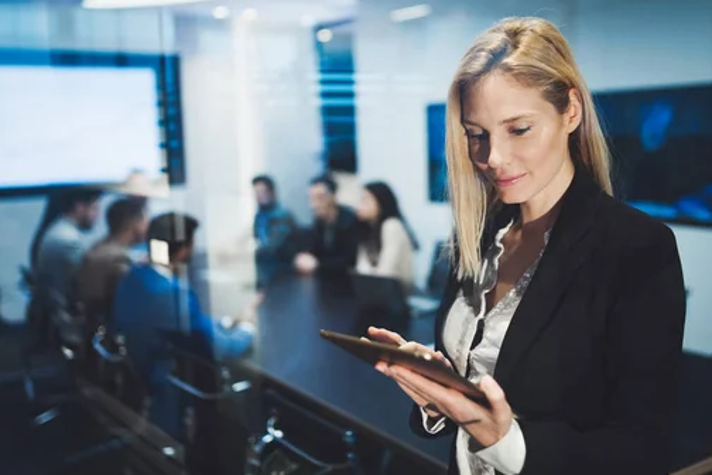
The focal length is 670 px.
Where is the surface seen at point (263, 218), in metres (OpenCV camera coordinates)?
(-0.41, -0.09, 3.00)

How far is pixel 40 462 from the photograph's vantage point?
2963 mm

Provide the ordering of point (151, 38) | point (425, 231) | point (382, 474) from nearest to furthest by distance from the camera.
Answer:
1. point (382, 474)
2. point (151, 38)
3. point (425, 231)

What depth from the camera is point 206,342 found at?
2718mm

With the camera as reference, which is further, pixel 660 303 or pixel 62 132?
pixel 62 132

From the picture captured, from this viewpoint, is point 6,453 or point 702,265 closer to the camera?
point 702,265

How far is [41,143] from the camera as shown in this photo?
2.67 m

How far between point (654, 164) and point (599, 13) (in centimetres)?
67

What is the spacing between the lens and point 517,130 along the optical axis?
3.34 ft

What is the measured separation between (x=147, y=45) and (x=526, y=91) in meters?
2.04

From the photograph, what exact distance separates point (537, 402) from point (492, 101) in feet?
1.50

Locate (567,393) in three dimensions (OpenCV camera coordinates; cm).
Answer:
(30, 22, 95)

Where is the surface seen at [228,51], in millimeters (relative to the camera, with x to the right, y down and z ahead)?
(-525, -764, 2747)

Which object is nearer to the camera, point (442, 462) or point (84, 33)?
point (442, 462)

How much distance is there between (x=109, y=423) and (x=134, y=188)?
1.04 m

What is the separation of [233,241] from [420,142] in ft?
3.55

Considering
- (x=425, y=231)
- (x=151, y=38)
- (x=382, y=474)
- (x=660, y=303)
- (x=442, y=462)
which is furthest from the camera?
(x=425, y=231)

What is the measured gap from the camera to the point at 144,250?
270cm

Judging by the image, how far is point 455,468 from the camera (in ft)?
3.75

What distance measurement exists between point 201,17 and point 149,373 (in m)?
1.46

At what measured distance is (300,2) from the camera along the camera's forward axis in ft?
8.87

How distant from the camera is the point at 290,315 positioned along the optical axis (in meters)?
2.82

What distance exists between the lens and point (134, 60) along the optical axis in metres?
2.65
